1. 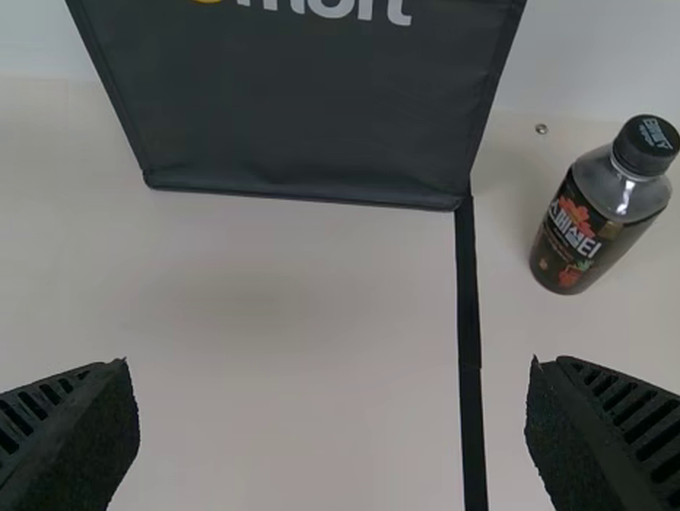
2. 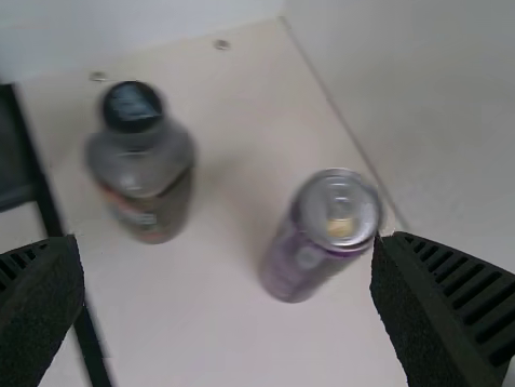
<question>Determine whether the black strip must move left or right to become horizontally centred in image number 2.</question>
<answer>right</answer>
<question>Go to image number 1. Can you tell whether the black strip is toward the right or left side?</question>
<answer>right</answer>
